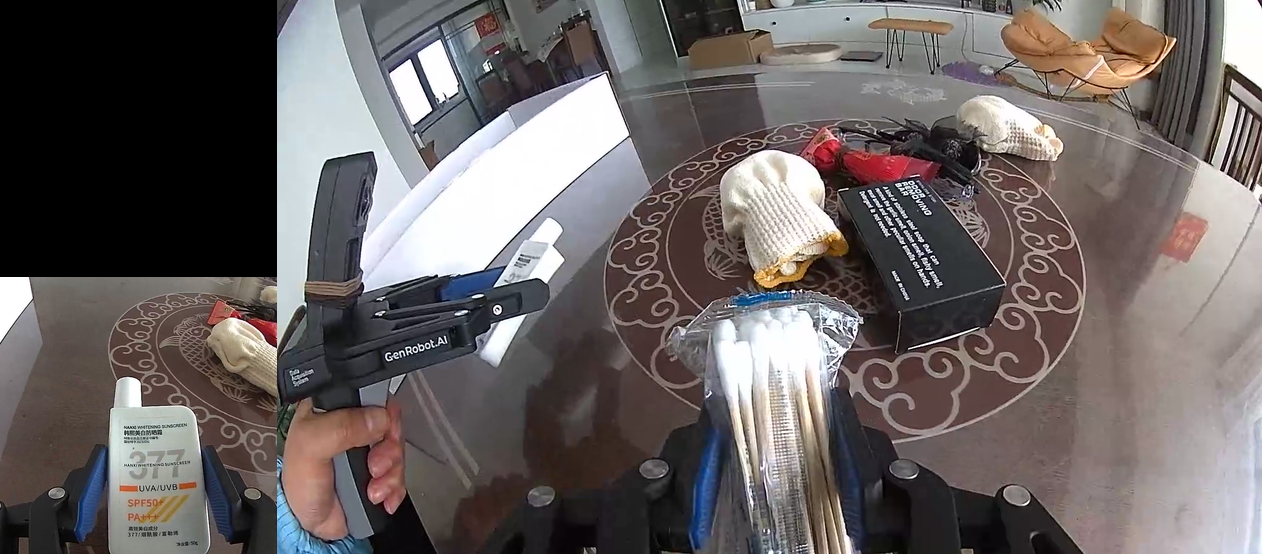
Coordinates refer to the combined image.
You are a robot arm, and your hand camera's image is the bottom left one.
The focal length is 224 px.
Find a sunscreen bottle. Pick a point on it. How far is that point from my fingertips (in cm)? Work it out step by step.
Where the fingertips would meet: at (152, 452), depth ≈ 13.1 cm
Sunscreen bottle: at (155, 490), depth ≈ 10.1 cm
Ahead = object depth − fingertip depth = 10.1 − 13.1 = -3.0 cm
Right of the fingertips ≈ 0.2 cm
Down from the fingertips ≈ 1.2 cm
Straight-line distance = √(ahead² + right² + down²) = √((-3.0)² + 0.2² + 1.2²) = 3.2 cm
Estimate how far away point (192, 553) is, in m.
0.082
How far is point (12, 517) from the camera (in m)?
0.062
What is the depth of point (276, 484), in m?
0.162
